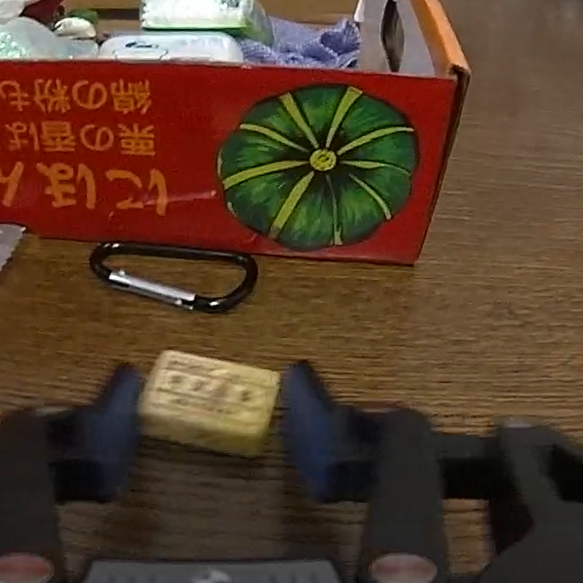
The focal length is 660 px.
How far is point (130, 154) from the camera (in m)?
0.197
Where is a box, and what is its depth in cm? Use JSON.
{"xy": [219, 156], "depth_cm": 19.4}
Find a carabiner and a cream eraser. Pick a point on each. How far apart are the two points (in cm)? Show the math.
Carabiner: pixel (122, 279), depth ≈ 20.6 cm
Cream eraser: pixel (200, 402), depth ≈ 14.7 cm
Offset across the image ≈ 3.5 cm
Depth offset = 20.6 − 14.7 = 5.9 cm
Total distance = √(offset across the image² + depth offset²) = √(3.5² + 5.9²) = 6.9 cm
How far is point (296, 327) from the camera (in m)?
0.193
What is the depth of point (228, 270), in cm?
21.3
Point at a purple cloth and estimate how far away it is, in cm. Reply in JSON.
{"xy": [302, 45], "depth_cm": 28.4}
